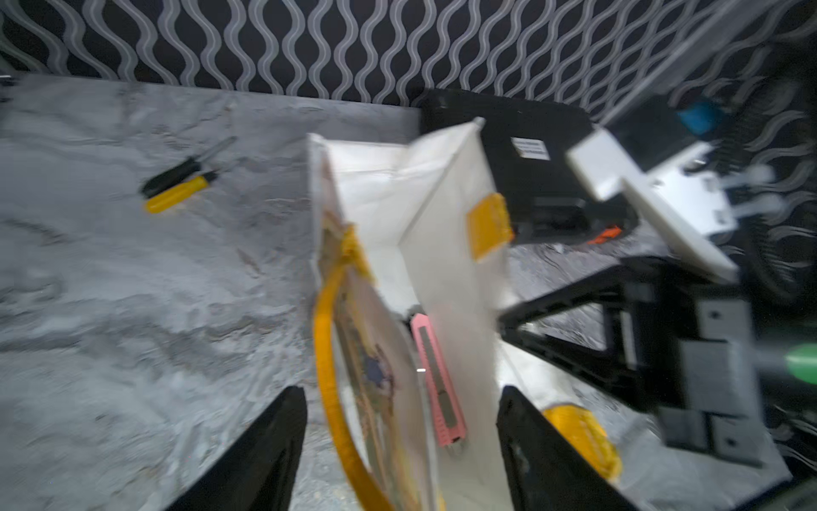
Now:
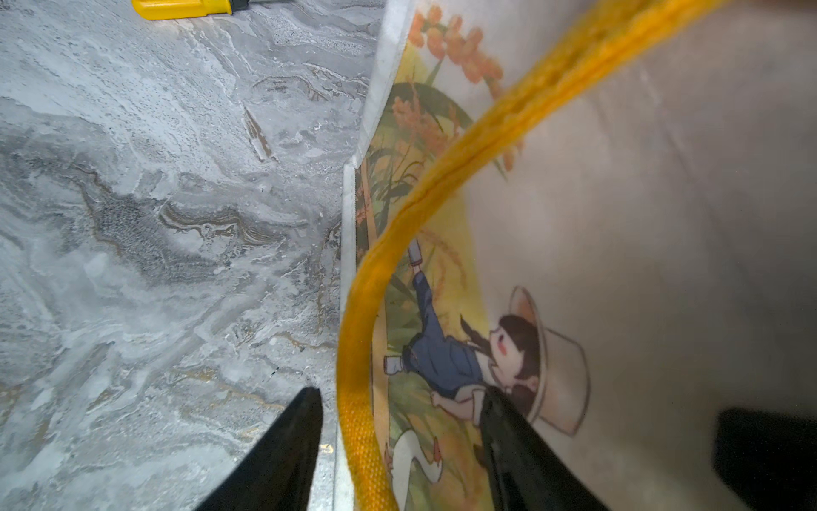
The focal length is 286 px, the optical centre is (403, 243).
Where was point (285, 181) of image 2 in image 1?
[274, 285]
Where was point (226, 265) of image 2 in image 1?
[253, 352]
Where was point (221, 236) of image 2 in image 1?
[245, 336]
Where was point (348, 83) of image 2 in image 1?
[297, 202]
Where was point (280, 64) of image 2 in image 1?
[249, 207]
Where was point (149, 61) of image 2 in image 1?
[166, 240]
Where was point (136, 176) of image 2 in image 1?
[182, 317]
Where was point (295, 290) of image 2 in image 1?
[300, 352]
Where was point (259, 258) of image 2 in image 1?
[272, 340]
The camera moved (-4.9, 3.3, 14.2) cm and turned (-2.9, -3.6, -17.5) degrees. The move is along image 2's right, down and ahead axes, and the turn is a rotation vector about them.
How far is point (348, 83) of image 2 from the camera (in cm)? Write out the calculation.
Same point in image 1: (297, 202)
Lens distortion: small, but non-square pixels can throw off triangulation
Estimated depth ≈ 29.4 cm
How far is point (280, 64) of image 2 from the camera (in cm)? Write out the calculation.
Same point in image 1: (249, 207)
Lens distortion: small, but non-square pixels can throw off triangulation
Estimated depth ≈ 27.6 cm
